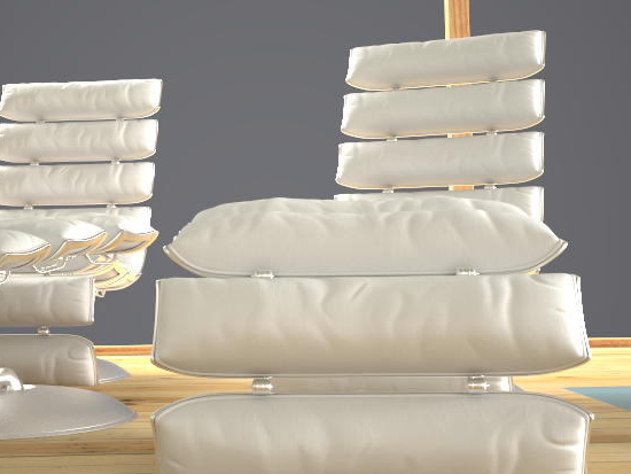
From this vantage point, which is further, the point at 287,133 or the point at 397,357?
the point at 287,133

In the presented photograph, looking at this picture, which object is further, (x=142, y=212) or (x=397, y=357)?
(x=142, y=212)

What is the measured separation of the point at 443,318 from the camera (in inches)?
51.6

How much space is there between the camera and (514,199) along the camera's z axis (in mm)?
2637

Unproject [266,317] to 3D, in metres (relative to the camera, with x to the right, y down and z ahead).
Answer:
(-0.06, 0.10, 1.31)

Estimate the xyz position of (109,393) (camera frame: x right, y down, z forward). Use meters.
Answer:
(-0.53, 0.40, 2.61)

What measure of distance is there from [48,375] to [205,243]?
1.33 m

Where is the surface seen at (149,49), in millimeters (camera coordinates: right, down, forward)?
(-635, -716, 3842)

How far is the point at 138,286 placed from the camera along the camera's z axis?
3809 millimetres

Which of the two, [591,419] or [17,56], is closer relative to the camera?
[591,419]

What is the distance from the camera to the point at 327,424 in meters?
1.32

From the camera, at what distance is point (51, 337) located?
265cm

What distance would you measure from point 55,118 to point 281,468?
2418 mm

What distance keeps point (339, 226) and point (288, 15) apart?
2.59 metres

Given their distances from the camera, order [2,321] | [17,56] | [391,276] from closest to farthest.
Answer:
[391,276] → [2,321] → [17,56]

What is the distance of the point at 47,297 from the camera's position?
2584mm

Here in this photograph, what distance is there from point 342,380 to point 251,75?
1.99 metres

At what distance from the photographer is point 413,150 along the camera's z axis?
278cm

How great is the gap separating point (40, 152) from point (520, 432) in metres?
2.42

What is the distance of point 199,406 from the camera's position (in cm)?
134

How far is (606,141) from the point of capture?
158 inches

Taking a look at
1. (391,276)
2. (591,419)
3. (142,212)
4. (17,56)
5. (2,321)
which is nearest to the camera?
(591,419)

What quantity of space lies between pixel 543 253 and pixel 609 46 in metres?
2.83
